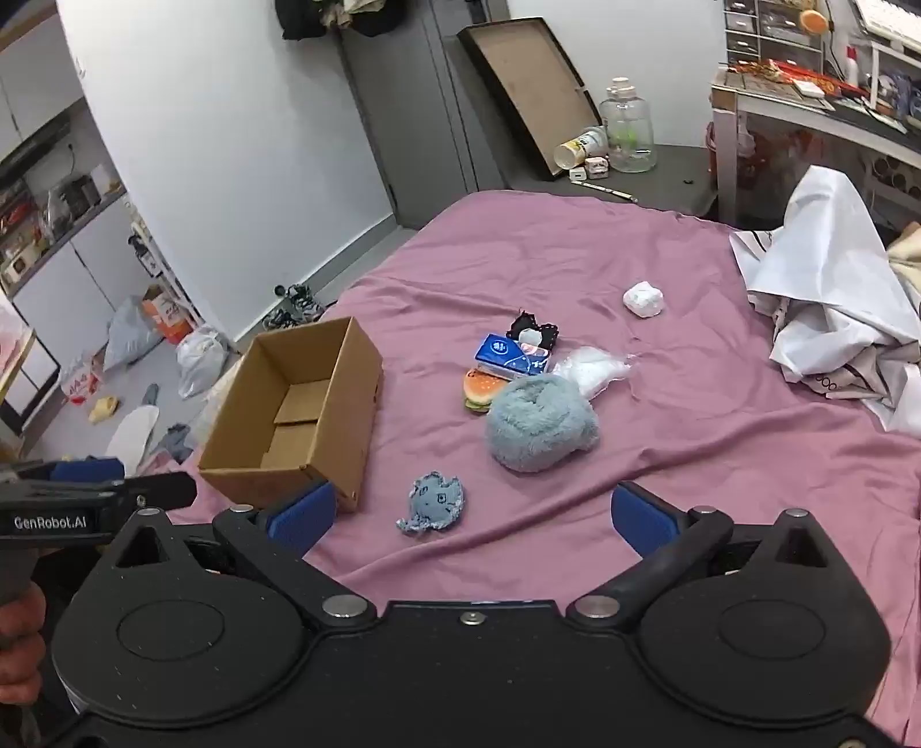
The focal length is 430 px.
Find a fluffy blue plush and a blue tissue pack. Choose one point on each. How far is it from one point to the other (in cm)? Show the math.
Fluffy blue plush: pixel (539, 419), depth ≈ 34.2 cm
Blue tissue pack: pixel (500, 357), depth ≈ 43.6 cm
Gap in the image plane ≈ 6.0 cm
Depth gap = 43.6 − 34.2 = 9.4 cm
Straight-line distance = √(gap in the image plane² + depth gap²) = √(6.0² + 9.4²) = 11.2 cm
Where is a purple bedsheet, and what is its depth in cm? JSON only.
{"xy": [708, 424], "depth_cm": 34.5}
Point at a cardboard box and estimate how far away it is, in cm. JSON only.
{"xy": [295, 419], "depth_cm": 51.0}
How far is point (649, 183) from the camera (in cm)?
79.3
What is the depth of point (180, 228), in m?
1.13
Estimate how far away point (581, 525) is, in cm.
33.2
